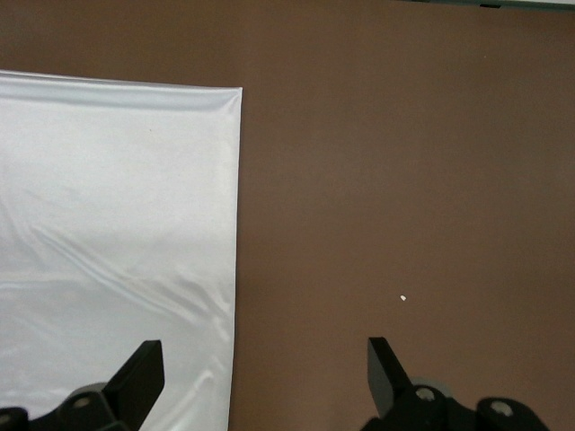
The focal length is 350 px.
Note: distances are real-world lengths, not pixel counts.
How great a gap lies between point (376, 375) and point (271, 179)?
1.542 feet

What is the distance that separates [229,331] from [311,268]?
17.0 centimetres

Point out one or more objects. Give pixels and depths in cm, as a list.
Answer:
- tiny white crumb (403, 297): 59.6 cm
- cloth (117, 242): 56.0 cm

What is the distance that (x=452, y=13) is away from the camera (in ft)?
1.93

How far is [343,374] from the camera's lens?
0.59 m

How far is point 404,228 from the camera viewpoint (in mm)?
593

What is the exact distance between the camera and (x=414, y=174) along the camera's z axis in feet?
1.94

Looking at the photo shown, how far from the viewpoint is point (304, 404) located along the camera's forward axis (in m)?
0.59

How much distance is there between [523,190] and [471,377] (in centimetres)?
33.9

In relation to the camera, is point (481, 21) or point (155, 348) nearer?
point (155, 348)

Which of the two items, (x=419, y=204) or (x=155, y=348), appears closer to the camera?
(x=155, y=348)

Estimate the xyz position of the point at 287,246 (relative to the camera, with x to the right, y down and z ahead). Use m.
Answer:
(-0.005, 0.050, 0.589)

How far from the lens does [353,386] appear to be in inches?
23.39

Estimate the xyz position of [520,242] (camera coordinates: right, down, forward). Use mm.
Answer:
(404, 45, 604)

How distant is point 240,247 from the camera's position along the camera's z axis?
0.58 metres

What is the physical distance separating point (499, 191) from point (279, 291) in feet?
1.37

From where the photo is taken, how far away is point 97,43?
566mm
